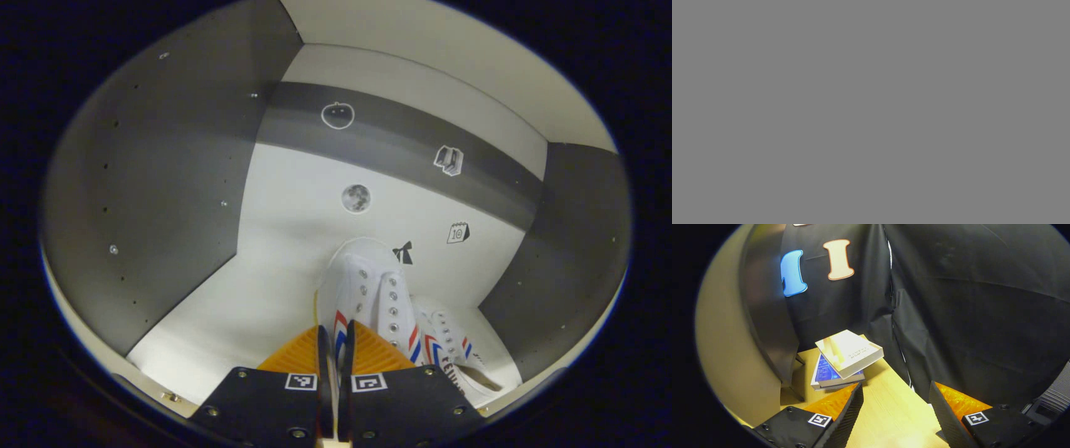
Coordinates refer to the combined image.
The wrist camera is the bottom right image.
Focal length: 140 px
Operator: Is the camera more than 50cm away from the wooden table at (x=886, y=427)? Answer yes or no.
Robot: no
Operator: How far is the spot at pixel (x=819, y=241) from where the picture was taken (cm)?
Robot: Somewhere near 56.1cm.
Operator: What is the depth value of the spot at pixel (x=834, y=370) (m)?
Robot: 0.426m or so.
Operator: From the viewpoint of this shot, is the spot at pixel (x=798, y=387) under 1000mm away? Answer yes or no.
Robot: yes
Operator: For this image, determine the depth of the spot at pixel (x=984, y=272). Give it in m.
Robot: That's 0.290m.
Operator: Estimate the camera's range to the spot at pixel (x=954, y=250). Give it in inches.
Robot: About 14.0in.
